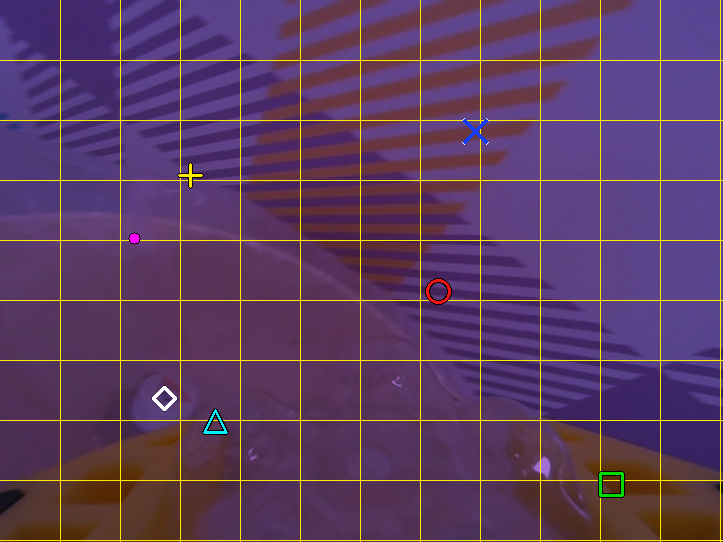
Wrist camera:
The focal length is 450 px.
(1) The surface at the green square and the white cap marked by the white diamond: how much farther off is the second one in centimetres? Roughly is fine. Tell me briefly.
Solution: I'd say 17 cm.
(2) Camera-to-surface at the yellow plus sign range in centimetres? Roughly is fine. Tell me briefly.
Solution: I'd estimate 24 cm.
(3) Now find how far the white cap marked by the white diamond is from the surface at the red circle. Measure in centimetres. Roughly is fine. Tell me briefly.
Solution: Around 16 cm.
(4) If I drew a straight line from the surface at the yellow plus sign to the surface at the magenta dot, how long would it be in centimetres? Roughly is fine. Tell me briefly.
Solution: Approximately 9 cm.
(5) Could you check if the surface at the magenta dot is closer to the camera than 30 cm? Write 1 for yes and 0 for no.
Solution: 1
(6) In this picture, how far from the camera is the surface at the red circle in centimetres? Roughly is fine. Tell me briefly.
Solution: Close to 19 cm.
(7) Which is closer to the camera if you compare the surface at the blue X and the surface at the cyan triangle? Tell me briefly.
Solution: That's the surface at the cyan triangle.
